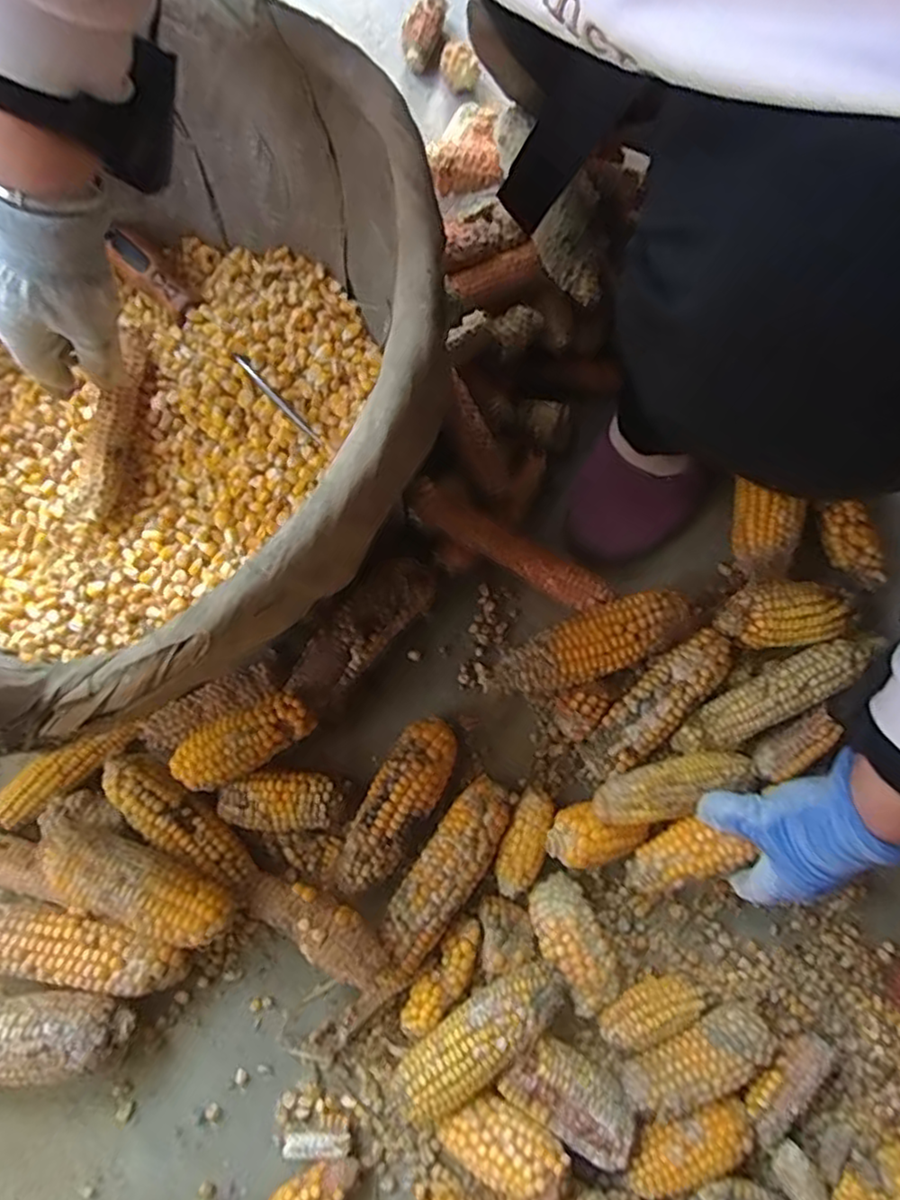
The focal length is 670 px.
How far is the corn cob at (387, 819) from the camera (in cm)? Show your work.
Edge pixels: (445, 721), (345, 896)
Physical span ≈ 14.7 cm
Apparent span = sqrt((445 - 345)^2 + (896 - 721)^2) = 202 px
Distance = focal length * physical span / apparent span = 670 * 14.7 / 202 = 48.8 cm
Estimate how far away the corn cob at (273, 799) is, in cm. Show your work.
Edge pixels: (216, 802), (345, 802)
Physical span ≈ 9.4 cm
Apparent span = 345 - 216 = 129 px
Distance = focal length * physical span / apparent span = 670 * 9.4 / 129 = 48.8 cm
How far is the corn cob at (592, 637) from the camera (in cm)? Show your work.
Edge pixels: (488, 686), (693, 608)
Physical span ≈ 17.0 cm
Apparent span = sqrt((693 - 488)^2 + (686 - 608)^2) = 219 px
Distance = focal length * physical span / apparent span = 670 * 17.0 / 219 = 52.0 cm
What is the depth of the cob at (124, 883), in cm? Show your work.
Edge pixels: (38, 848), (230, 923)
Physical span ≈ 13.5 cm
Apparent span = sqrt((230 - 38)^2 + (923 - 848)^2) = 206 px
Distance = focal length * physical span / apparent span = 670 * 13.5 / 206 = 43.9 cm
